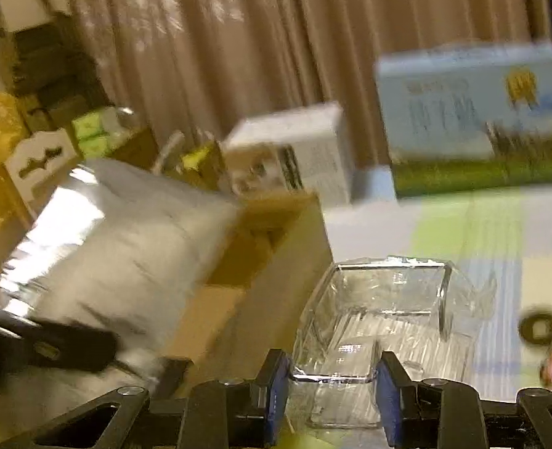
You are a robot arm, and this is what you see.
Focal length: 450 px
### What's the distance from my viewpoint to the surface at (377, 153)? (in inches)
roughly 67.2 in

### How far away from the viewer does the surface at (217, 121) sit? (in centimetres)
roughly 186.2 cm

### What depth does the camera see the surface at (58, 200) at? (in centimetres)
roughly 20.4 cm

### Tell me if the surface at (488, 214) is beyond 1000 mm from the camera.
no

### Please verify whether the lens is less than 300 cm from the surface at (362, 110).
yes

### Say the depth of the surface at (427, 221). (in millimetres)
roughly 620 mm

